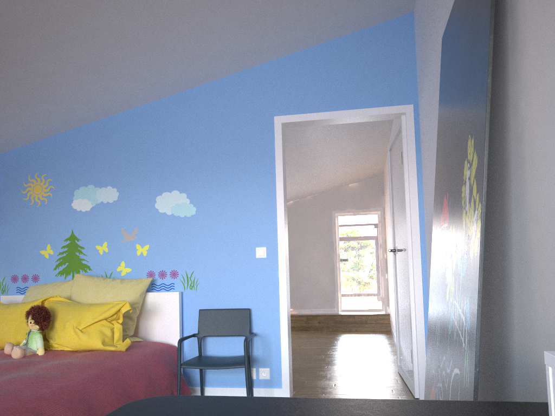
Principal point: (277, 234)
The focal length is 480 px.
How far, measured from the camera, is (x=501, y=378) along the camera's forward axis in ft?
5.22

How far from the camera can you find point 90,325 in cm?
312

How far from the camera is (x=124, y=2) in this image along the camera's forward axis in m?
2.62

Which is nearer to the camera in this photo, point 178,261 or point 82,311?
point 82,311

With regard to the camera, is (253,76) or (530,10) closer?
(530,10)

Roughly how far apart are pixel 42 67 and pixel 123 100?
2.51 feet

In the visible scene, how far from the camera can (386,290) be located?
9767mm

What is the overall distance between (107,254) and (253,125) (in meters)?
1.57

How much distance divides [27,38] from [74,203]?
153 centimetres

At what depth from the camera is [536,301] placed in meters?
1.22

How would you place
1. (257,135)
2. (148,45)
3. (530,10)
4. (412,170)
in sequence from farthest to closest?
1. (257,135)
2. (412,170)
3. (148,45)
4. (530,10)

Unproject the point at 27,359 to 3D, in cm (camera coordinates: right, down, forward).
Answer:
(-146, 73, 281)

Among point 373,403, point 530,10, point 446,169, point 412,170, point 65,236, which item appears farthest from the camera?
point 65,236

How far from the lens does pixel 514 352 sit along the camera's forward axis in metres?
1.43

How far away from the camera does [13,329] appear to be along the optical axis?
3203mm

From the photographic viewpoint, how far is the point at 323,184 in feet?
30.4

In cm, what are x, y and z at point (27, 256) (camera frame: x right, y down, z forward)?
(-209, 18, 400)

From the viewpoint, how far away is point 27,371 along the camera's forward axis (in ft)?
8.35

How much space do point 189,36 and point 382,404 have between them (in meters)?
2.92

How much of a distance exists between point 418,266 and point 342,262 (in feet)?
21.8

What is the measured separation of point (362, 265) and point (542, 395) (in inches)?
347

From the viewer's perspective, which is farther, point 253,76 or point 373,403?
point 253,76

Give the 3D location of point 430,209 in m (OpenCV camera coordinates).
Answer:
(0.99, -0.16, 3.10)
